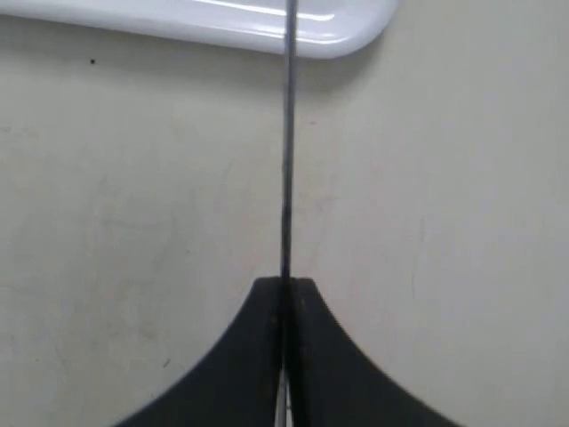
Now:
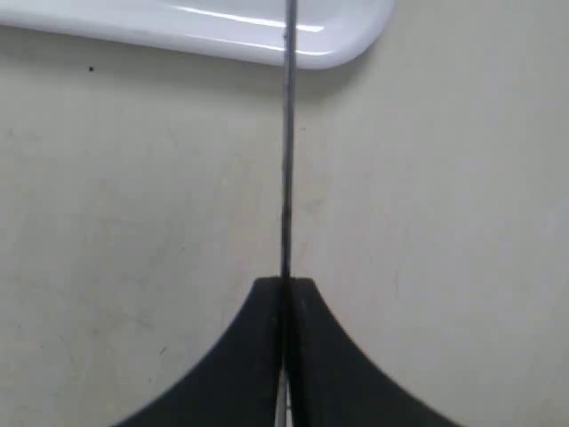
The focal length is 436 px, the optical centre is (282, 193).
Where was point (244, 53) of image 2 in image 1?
[250, 43]
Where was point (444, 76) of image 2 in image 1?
[457, 67]
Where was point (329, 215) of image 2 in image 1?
[339, 214]
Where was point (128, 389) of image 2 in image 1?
[126, 404]
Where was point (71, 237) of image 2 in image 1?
[68, 238]
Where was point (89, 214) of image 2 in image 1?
[87, 214]
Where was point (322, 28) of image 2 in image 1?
[332, 16]
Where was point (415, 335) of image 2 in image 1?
[433, 344]
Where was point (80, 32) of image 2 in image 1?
[81, 21]
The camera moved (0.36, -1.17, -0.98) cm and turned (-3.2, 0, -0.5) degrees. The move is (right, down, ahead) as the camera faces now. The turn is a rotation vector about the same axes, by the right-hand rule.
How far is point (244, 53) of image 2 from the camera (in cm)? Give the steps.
In image 1: (250, 43)
Lens distortion: small
Without the rotation = (250, 43) rotated by (3.2, 0, 0.5) degrees = (251, 15)
Parallax in y = 15 - 53 = -38 px
Pixels from centre = 15 - 193 = -178 px
Depth = (focal length * move down - pixels from centre * move ahead) / parallax = (436 * (-1.17) - (-178) * (-0.98)) / (-38) = (-510.12 - 174.44) / (-38) = -684.56 / (-38) = 18.0 cm
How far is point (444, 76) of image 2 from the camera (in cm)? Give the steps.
In image 1: (457, 67)
Lens distortion: small
Without the rotation = (457, 67) rotated by (3.2, 0, 0.5) degrees = (461, 42)
Parallax in y = 42 - 76 = -34 px
Pixels from centre = 42 - 193 = -151 px
Depth = (focal length * move down - pixels from centre * move ahead) / parallax = (436 * (-1.17) - (-151) * (-0.98)) / (-34) = (-510.12 - 147.98) / (-34) = -658.1 / (-34) = 19.4 cm
